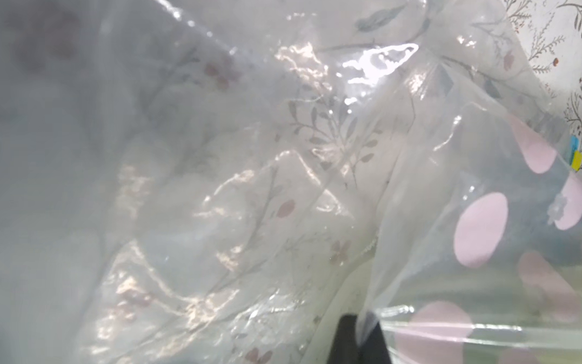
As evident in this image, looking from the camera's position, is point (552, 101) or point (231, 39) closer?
point (231, 39)

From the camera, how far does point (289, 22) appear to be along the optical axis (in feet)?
0.402

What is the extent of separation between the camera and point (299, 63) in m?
0.129

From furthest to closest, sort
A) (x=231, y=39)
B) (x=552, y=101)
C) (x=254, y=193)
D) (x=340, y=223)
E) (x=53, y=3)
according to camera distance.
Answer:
(x=552, y=101) → (x=340, y=223) → (x=254, y=193) → (x=231, y=39) → (x=53, y=3)

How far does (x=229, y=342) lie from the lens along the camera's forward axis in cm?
15.9

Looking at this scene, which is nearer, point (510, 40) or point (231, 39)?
point (231, 39)

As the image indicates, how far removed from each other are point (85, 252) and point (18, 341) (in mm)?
27

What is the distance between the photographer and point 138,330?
13.9 cm

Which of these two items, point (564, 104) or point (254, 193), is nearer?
point (254, 193)

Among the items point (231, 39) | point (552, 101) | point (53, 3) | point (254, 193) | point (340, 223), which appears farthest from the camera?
point (552, 101)

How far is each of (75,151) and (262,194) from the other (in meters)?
0.059

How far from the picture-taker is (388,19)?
14.0 cm

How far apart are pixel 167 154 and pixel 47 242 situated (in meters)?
0.036

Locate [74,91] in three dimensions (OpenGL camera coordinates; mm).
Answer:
(-55, 23, -105)

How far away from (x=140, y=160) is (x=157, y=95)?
0.019m

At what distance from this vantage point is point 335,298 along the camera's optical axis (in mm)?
181

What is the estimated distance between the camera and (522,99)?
204 mm

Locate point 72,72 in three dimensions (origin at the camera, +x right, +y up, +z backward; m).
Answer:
(-0.055, 0.027, -0.103)

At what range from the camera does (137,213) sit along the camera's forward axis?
0.406ft

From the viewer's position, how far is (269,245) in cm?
15.2

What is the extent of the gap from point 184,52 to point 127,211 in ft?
0.158

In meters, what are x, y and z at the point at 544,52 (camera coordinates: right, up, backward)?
(0.162, 0.076, -0.201)

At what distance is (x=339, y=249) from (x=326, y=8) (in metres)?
0.099
